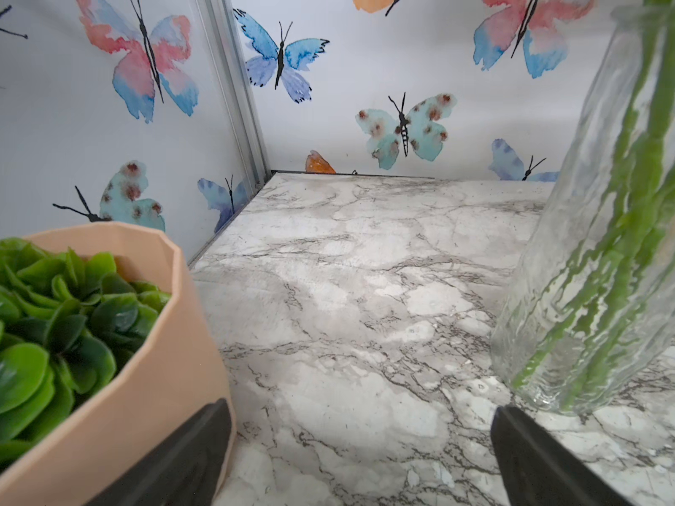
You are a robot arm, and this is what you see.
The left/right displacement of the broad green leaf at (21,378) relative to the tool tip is 113 mm left.
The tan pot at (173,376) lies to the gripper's left.
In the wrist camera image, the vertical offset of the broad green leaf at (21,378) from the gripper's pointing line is 11 mm up.
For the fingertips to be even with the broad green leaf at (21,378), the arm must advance 6 mm.
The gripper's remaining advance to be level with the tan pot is 14 mm.
